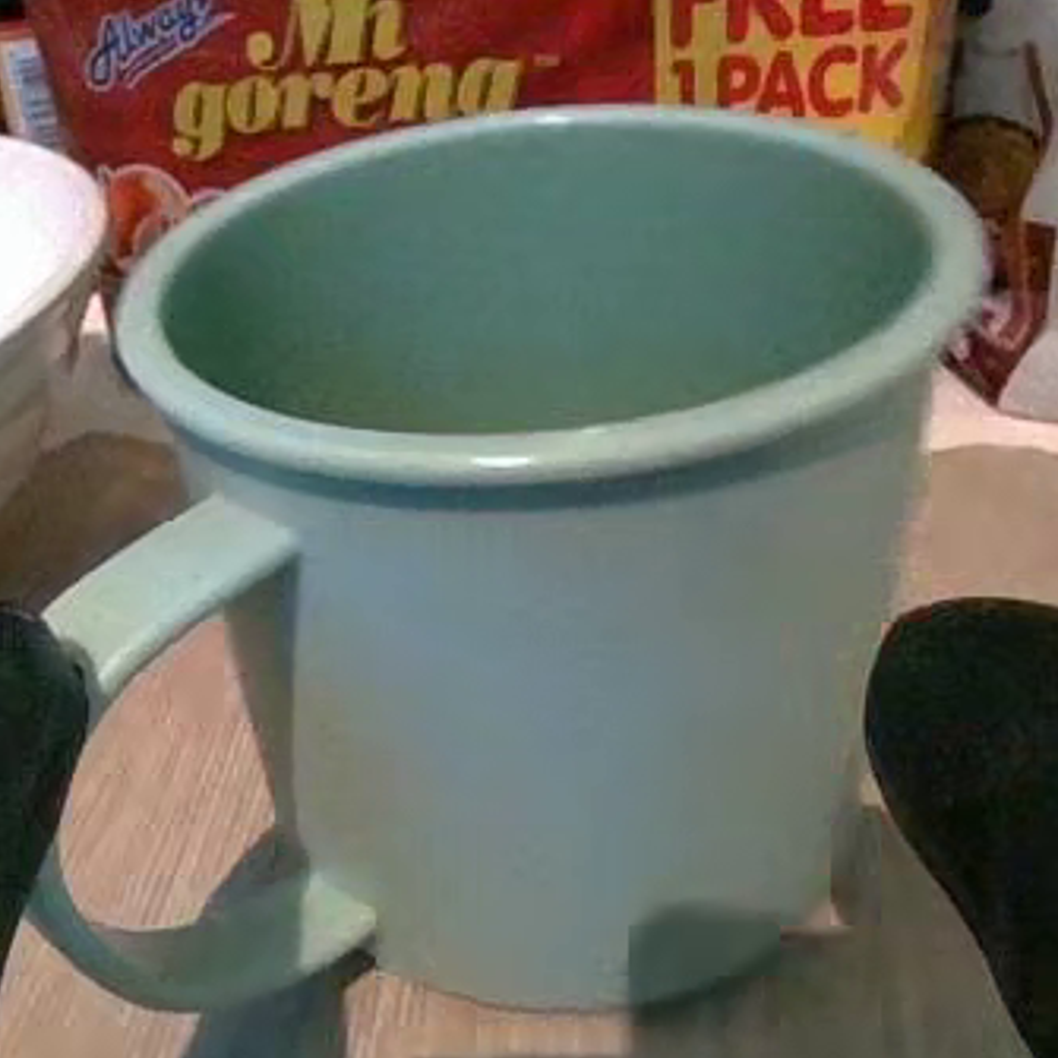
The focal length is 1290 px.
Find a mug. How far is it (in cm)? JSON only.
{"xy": [541, 399], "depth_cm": 17.7}
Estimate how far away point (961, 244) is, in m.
0.120
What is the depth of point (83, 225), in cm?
19.6
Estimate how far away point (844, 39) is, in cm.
22.2
